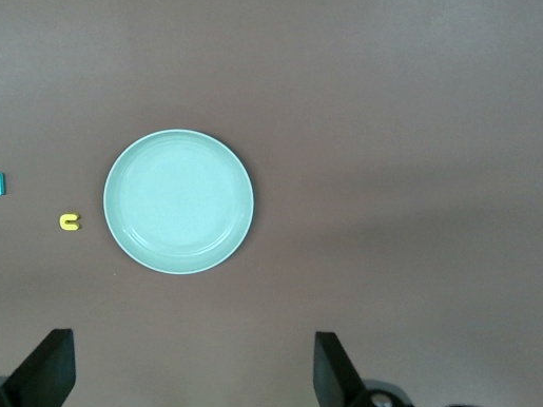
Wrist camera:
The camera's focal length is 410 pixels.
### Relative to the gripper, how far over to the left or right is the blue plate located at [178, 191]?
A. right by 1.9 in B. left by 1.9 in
B.

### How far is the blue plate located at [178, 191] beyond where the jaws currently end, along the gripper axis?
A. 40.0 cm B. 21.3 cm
A.

